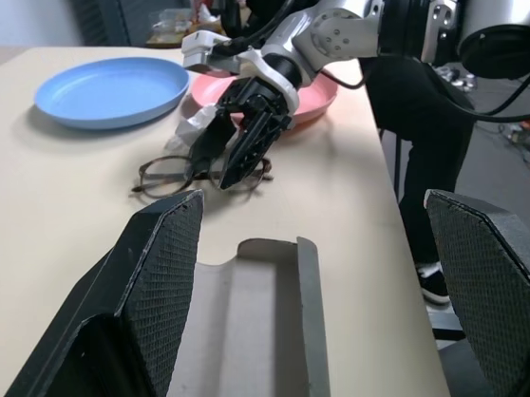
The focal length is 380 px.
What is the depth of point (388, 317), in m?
0.249
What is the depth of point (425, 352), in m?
0.230
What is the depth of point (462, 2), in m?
0.321
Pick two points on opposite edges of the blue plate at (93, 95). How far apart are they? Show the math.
Actual size ≈ 19.0 cm
Opposite edges: (36, 104), (188, 82)
Size in the image = √((188 − 36)² + (104 − 82)²) = 154 px
